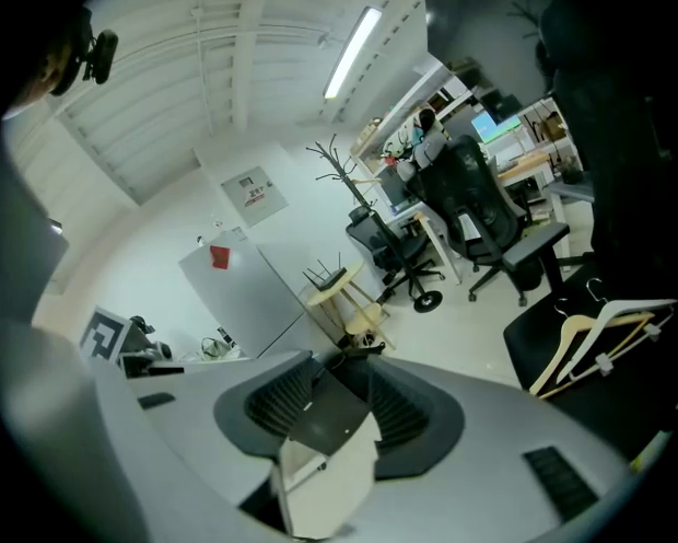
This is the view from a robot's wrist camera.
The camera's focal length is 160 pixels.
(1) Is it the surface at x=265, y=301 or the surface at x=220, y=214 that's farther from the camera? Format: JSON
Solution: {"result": "surface at x=220, y=214"}
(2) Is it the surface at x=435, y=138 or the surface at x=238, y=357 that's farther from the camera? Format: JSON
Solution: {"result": "surface at x=238, y=357"}
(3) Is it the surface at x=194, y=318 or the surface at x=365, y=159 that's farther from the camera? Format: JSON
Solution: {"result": "surface at x=365, y=159"}
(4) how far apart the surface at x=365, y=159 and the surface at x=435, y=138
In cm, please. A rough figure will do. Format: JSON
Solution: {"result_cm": 205}
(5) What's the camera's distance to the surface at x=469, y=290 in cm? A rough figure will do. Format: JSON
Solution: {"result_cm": 108}
